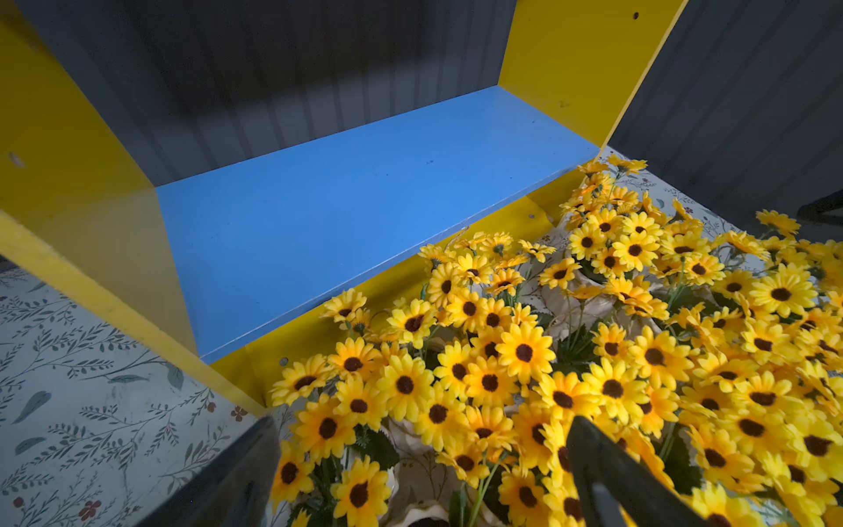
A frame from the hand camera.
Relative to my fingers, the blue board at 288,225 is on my left.
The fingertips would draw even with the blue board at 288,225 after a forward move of 0.203 metres.
